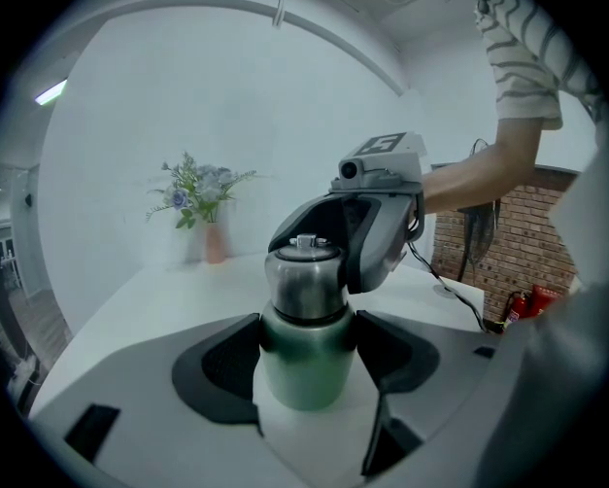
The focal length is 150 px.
extra camera distance the spot at pixel (285, 139) compared to the spot at pixel (395, 274) - 11.8 centimeters
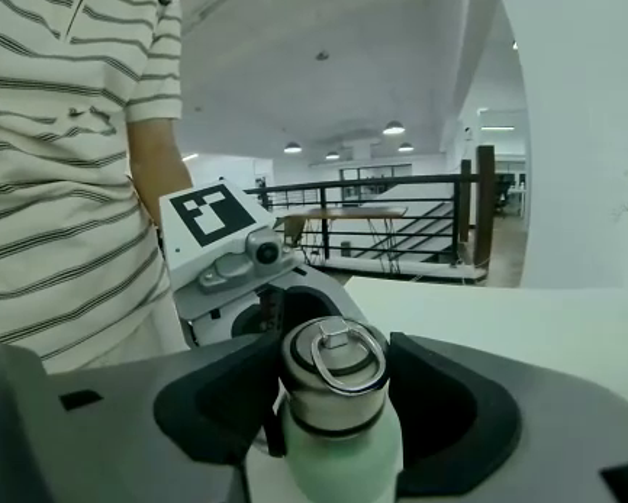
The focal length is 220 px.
extra camera distance the spot at pixel (466, 193) compared to the spot at pixel (289, 292) - 175.7 centimeters
